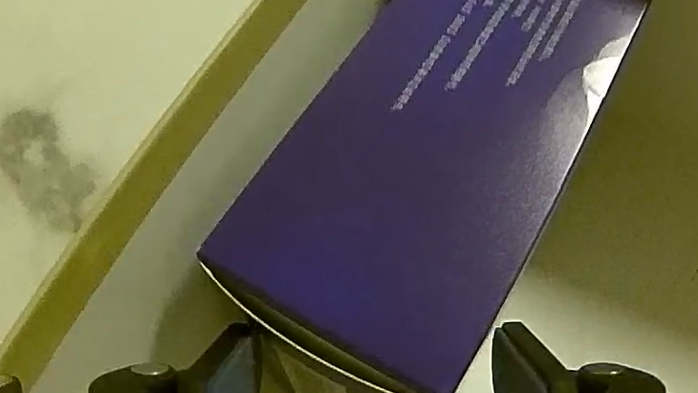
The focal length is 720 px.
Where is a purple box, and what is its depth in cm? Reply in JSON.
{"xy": [378, 243], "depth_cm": 15.4}
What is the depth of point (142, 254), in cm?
15.0
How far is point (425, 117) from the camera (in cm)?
17.0
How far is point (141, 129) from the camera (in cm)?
27.2
